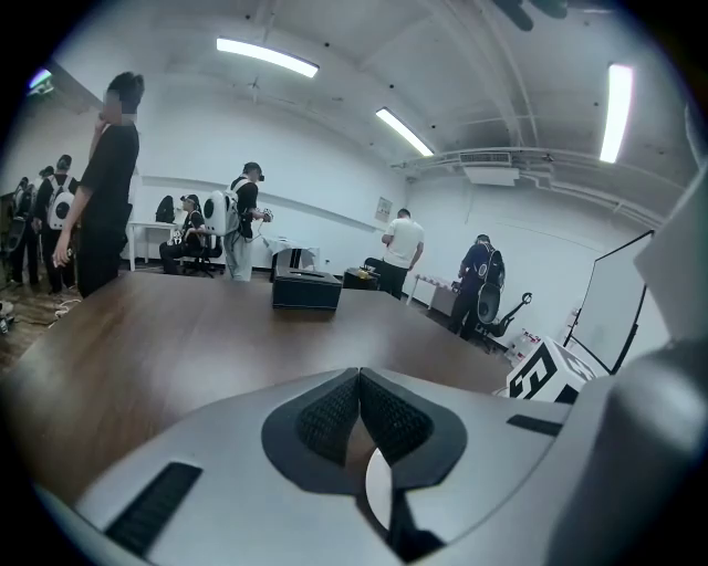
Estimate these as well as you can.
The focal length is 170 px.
Calculate the distance from the black box located at (308,291) to point (351,203). In meters, please. Leave out the unit. Answer: 2.92
